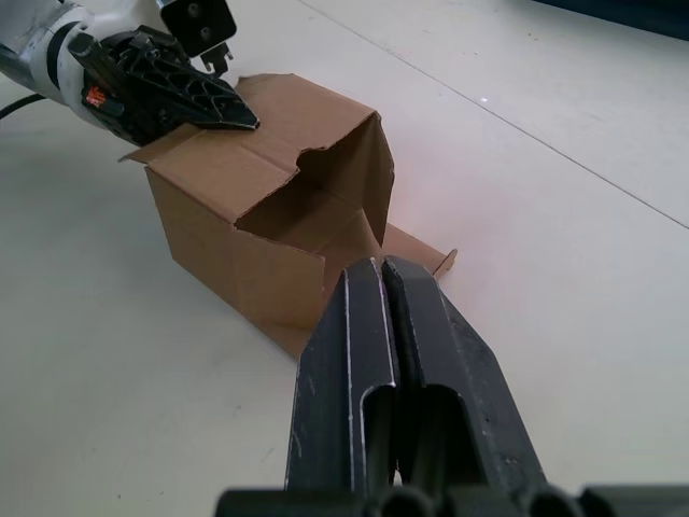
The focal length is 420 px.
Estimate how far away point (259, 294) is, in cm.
20.4
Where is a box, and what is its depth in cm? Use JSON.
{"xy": [309, 220], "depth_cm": 25.9}
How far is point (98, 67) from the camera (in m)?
0.19
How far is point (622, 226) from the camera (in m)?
0.27
